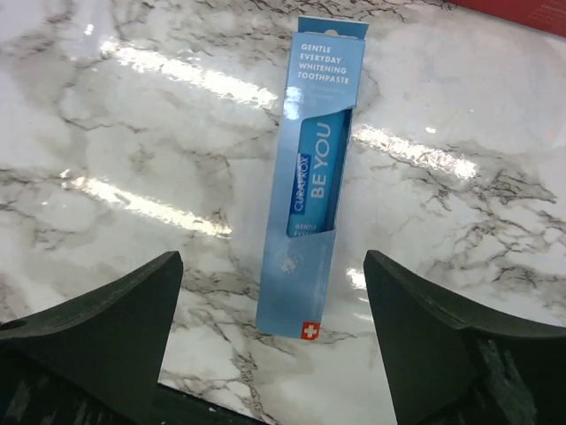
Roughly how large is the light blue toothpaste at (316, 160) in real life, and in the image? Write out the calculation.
True size ≈ 6.3 cm
Opposite edges: (305, 235), (323, 116)
Size in the image = √((323 − 305)² + (235 − 116)²) = 120 px
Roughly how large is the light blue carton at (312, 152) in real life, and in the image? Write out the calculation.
True size ≈ 16.7 cm
Opposite edges: (286, 336), (331, 19)
Size in the image = √((331 − 286)² + (336 − 19)²) = 320 px
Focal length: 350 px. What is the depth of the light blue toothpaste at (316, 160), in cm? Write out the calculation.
Distance = focal length × true size ÷ size in the image = 350 × 6.3 ÷ 120 = 18.4 cm
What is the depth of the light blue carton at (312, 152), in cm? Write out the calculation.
Distance = focal length × true size ÷ size in the image = 350 × 16.7 ÷ 320 = 18.3 cm
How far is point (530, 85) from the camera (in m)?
0.197
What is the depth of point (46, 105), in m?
0.213
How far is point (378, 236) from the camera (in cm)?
21.4
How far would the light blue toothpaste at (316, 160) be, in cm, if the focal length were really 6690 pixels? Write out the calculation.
Distance = focal length × true size ÷ size in the image = 6690 × 6.3 ÷ 120 = 351.2 cm
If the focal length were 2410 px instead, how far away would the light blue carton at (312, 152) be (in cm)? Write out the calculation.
Distance = focal length × true size ÷ size in the image = 2410 × 16.7 ÷ 320 = 125.8 cm
